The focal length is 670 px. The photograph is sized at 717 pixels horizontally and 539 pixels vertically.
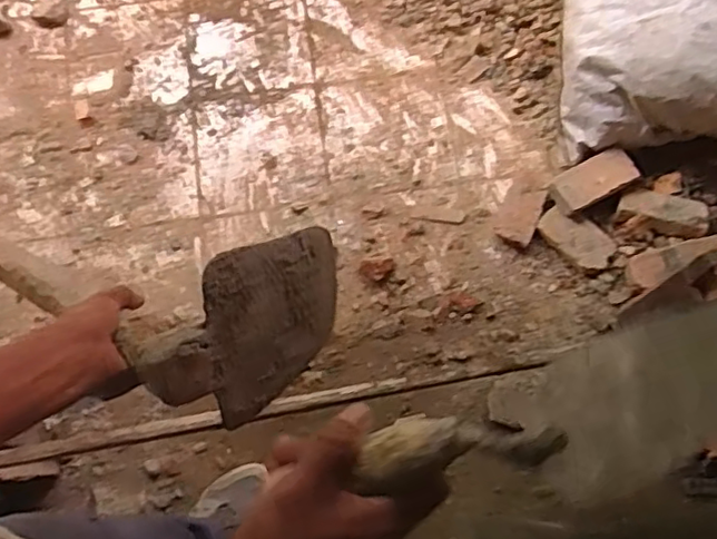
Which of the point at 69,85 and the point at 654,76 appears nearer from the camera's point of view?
the point at 654,76

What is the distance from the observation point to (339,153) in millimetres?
1518

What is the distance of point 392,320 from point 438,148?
41.5cm

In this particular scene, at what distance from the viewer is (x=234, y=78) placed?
5.168 ft

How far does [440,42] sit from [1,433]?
136.1 centimetres

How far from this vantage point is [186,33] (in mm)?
1598

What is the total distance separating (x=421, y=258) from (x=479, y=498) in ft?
1.633

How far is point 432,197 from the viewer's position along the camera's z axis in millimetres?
1485

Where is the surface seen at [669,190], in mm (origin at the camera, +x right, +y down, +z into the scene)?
(661, -167, 1419)

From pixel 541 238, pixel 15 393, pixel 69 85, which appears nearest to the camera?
pixel 15 393

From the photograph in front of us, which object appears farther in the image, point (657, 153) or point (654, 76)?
point (657, 153)

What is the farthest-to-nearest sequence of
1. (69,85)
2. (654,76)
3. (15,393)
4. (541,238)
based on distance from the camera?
(69,85), (541,238), (654,76), (15,393)

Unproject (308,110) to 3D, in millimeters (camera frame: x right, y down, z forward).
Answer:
(-115, -369, 1552)

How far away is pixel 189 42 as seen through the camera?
159.2cm

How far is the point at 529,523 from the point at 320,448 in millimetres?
1007

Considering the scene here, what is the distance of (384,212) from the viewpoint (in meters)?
1.480

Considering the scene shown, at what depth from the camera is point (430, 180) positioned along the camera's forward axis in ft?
4.911

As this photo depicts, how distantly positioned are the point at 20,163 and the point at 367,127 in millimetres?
797

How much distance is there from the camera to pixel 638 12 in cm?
129.6

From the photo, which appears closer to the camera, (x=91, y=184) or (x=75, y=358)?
(x=75, y=358)

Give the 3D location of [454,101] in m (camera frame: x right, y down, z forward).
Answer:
(0.223, -0.388, 1.546)

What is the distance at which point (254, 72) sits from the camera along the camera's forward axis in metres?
1.576

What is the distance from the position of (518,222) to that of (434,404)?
433 mm
